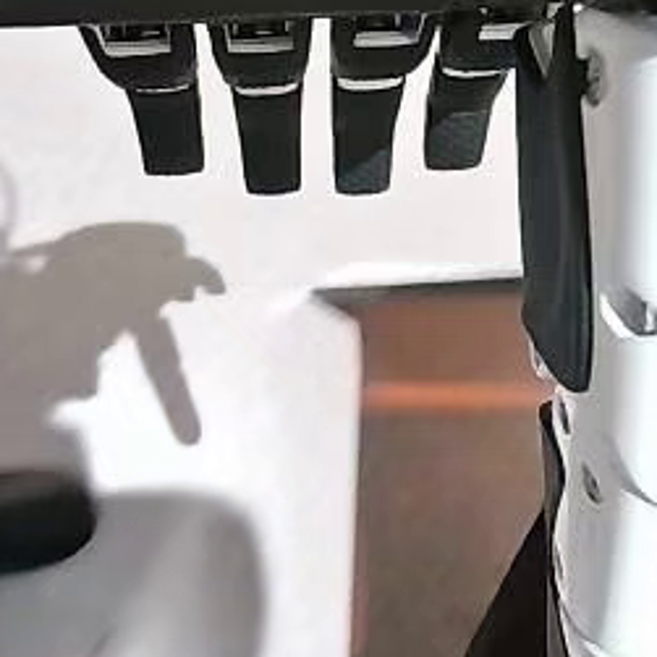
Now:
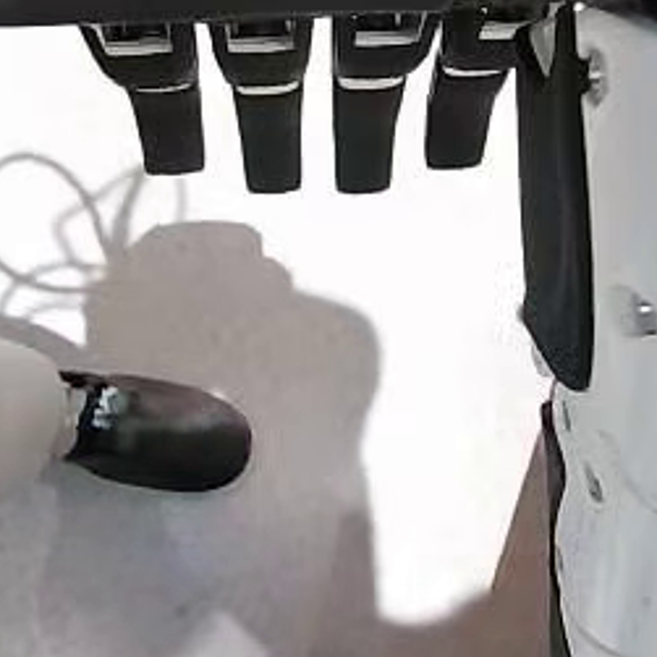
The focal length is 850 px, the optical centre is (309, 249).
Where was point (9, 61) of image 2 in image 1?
out of view
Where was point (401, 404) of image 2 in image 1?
[228, 410]
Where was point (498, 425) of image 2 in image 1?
[322, 398]
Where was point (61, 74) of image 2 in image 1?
out of view
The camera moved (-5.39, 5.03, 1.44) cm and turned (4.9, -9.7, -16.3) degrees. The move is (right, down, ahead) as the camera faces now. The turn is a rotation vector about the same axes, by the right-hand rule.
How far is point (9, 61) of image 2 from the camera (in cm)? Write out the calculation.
In image 1: out of view, so can't triangulate
Depth ≈ 55.4 cm
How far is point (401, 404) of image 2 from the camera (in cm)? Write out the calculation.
In image 1: (228, 410)
Lens distortion: small
Corrected for the turn = (228, 410) rotated by (-4.9, 9.7, 16.3) degrees = (317, 475)
Shift in x = 317 − 401 = -84 px
Pixels from centre = 317 − 309 = 8 px
Depth = (focal length × move right − pixels from centre × move ahead) / shift = (850 × (-5.39) − 8 × 1.44) / (-84) = (-4581.5 − 11.52) / (-84) = -4593.02 / (-84) = 54.7 cm
